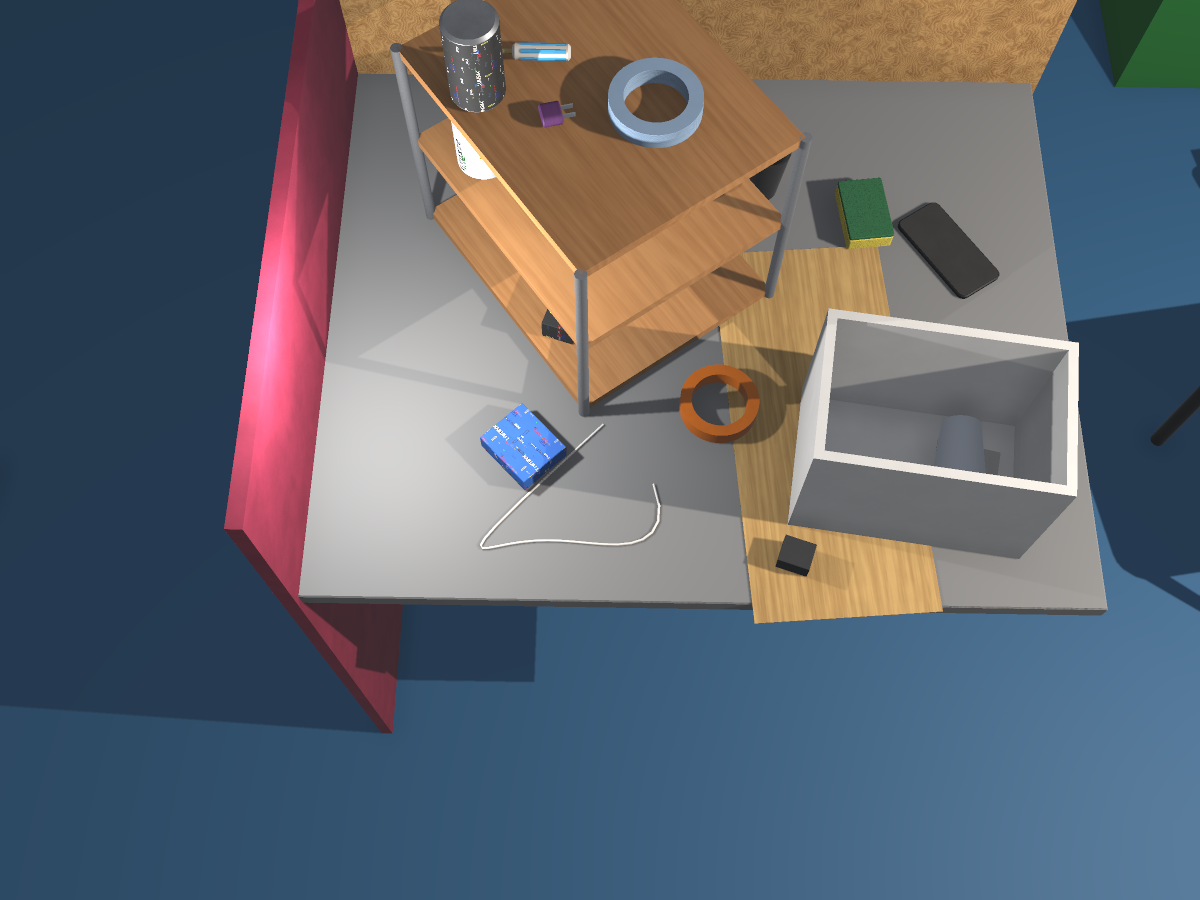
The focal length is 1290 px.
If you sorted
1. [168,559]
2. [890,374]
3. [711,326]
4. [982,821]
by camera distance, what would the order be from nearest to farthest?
1. [890,374]
2. [711,326]
3. [982,821]
4. [168,559]

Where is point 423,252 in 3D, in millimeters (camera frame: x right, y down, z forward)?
(-253, -283, 1852)

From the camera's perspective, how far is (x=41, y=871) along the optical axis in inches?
90.69

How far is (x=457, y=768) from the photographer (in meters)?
2.377

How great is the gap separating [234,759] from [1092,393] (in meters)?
1.860

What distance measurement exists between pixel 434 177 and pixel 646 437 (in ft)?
1.707

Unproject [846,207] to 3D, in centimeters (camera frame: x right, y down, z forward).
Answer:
(35.3, -34.7, 184.6)

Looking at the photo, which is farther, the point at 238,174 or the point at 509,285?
the point at 238,174

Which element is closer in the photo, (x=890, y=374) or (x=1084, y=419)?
(x=890, y=374)

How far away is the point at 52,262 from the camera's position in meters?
2.810

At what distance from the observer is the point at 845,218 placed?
184.0 cm

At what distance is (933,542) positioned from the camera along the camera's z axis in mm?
1661

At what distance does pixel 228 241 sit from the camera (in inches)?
111.49

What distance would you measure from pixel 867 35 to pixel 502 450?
0.820m

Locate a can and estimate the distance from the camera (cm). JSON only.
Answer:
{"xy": [473, 54], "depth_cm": 141.5}

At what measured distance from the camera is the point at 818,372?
1.570 m

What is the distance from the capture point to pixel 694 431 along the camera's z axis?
1.727 metres

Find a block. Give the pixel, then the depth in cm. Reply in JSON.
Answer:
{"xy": [796, 555], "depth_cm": 163.8}

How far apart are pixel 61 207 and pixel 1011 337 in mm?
2182
